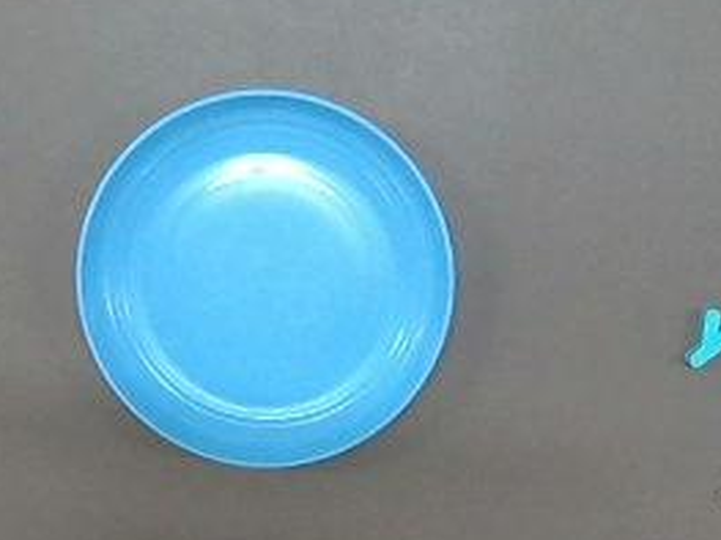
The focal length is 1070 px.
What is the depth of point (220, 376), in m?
0.581
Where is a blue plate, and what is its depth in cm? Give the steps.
Location: (264, 253)
Edges: (131, 145), (399, 412)
Size in pixels = sqrt((399 - 131)**2 + (412 - 145)**2) = 378 px
Physical size ~ 19.7 cm
Depth = focal length * physical size / size in pixels = 1070 * 19.7 / 378 = 55.8 cm
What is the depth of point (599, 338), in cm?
58.3
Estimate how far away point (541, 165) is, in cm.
56.4
